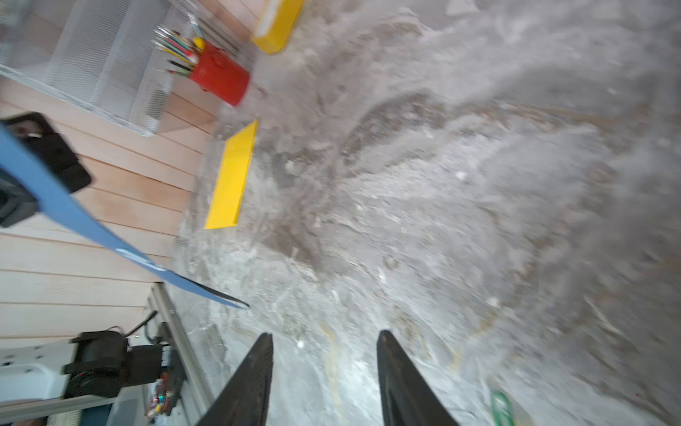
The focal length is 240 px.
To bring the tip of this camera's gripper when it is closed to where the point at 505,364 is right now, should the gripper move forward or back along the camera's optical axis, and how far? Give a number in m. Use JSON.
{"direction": "forward", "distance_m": 0.045}

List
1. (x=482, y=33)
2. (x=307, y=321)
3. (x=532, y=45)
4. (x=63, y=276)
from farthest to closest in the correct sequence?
(x=63, y=276)
(x=307, y=321)
(x=482, y=33)
(x=532, y=45)

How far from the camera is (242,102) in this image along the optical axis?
0.60m

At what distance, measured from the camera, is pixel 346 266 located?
24.1 cm

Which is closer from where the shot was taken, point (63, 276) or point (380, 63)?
point (380, 63)

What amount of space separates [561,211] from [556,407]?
0.10m

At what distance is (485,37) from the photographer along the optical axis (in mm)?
201

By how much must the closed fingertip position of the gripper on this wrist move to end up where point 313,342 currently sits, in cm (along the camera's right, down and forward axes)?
(-1.5, 7.7, 15.0)

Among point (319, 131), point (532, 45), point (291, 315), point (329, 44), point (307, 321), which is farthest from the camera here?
point (329, 44)

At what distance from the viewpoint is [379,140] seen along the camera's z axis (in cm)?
25.3

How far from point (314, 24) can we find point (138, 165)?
567 millimetres

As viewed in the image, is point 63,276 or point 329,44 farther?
point 63,276

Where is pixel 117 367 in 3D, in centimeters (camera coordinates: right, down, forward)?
(-33.5, 23.6, 38.1)

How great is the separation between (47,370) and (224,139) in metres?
0.50

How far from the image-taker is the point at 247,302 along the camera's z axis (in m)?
0.35

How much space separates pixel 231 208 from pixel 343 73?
1.021ft

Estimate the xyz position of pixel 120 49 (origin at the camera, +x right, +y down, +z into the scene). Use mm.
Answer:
(-463, -337, 533)

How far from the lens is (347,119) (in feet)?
0.98

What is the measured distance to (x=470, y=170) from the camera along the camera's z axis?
182 mm

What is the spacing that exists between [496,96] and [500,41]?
4.7 cm

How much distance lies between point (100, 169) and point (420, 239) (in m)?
0.77

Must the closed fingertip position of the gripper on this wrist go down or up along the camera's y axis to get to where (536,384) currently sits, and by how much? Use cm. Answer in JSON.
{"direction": "down", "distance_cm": 3.8}

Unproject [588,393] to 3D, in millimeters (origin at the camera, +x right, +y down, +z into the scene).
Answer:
(129, 84, 117)

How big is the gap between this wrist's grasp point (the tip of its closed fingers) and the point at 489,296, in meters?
0.12

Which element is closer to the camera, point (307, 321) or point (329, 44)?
point (307, 321)

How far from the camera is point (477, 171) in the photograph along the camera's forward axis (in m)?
0.18

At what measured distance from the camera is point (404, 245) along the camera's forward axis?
204mm
